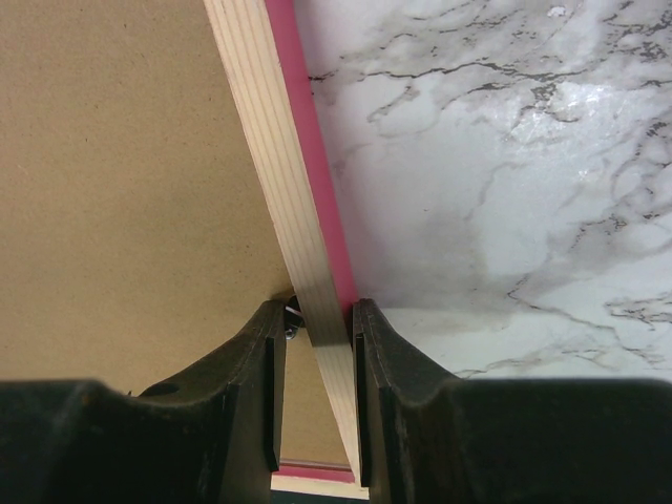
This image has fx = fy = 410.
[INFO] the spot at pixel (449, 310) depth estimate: 6in
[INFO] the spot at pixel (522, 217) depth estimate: 5in
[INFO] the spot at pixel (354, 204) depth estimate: 5in
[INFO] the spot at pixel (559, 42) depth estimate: 4in
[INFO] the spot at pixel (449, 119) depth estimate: 4in
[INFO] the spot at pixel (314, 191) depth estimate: 5in
